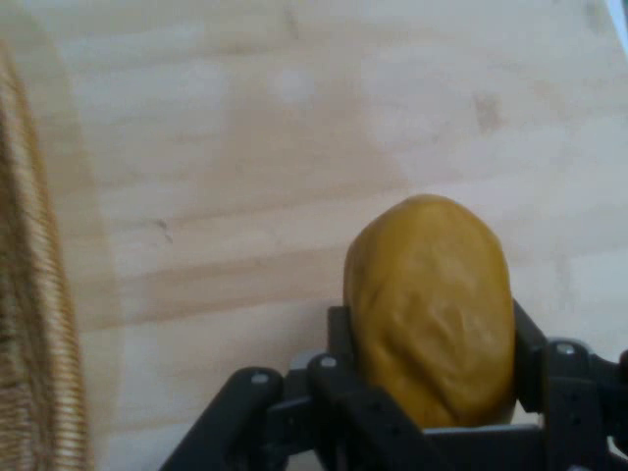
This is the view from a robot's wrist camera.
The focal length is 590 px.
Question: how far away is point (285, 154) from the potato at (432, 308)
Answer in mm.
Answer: 176

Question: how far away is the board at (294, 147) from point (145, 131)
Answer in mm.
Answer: 79

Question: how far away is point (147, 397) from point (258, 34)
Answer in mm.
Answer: 202

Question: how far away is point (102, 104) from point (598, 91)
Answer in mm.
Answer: 266

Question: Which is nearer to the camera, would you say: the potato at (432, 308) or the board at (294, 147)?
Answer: potato

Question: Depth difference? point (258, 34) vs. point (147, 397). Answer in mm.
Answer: 65

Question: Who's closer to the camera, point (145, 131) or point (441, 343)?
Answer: point (441, 343)

